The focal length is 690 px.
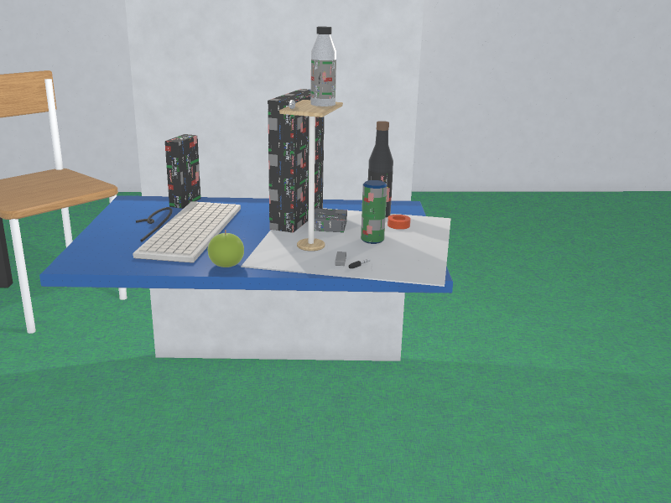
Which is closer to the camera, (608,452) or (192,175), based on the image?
(192,175)

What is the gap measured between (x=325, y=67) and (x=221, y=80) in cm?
70.8

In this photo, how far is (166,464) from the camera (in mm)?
1817

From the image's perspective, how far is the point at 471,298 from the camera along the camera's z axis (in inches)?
110.80

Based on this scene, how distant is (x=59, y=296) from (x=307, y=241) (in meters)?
1.63

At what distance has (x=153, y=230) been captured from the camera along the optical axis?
156.8 cm

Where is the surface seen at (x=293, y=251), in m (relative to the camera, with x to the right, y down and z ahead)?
(-0.091, 0.001, 1.469)

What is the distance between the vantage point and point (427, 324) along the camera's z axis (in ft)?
8.51

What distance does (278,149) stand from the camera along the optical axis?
151.8 cm

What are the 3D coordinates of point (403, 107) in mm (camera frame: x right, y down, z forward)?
(201, -424, 2018)

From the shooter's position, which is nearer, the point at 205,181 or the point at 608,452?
the point at 608,452

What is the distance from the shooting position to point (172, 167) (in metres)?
1.70

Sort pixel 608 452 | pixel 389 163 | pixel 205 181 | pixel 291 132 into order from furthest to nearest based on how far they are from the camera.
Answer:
pixel 205 181, pixel 608 452, pixel 389 163, pixel 291 132

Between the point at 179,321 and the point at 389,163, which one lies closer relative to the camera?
the point at 389,163

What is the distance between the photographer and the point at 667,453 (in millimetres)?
1902

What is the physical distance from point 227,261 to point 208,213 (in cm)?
32.7

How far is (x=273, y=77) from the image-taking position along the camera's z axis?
1.98 m

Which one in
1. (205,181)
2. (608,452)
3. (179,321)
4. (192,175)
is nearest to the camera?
(192,175)

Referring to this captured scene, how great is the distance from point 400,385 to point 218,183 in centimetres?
85.9

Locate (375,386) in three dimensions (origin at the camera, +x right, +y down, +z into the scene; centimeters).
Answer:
(12.7, 43.2, 218.4)

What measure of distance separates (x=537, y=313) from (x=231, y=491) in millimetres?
1476

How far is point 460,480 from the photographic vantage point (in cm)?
178.1

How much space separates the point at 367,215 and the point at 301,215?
0.19m
